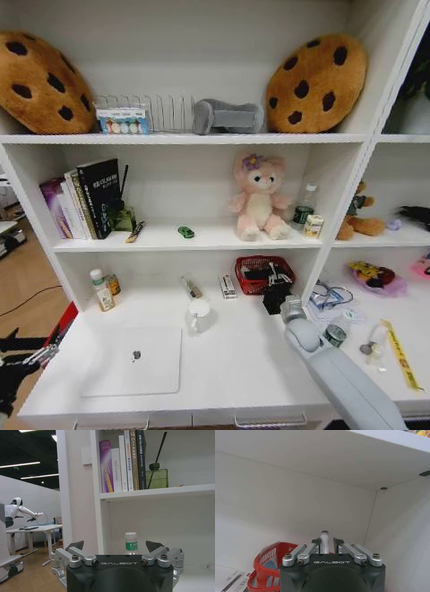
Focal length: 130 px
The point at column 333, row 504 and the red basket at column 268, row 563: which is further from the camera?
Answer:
The point at column 333, row 504.
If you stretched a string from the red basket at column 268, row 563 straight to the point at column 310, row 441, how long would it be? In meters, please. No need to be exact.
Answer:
0.27 m.
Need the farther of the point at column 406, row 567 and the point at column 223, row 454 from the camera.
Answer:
The point at column 223, row 454.
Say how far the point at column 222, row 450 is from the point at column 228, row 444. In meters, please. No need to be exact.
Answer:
0.09 m.
